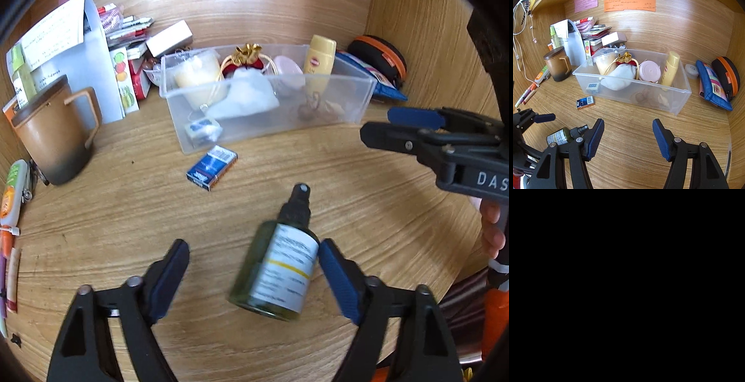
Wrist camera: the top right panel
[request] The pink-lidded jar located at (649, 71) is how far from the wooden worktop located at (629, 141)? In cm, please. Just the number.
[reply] 17.1
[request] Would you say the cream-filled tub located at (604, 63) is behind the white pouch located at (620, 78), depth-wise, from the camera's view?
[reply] Yes.
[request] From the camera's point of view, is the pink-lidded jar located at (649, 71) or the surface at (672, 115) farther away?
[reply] pink-lidded jar located at (649, 71)
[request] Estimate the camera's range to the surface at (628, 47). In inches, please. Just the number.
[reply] 14.7
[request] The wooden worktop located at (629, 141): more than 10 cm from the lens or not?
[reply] Yes.
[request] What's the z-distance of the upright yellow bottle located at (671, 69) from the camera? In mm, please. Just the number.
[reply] 199
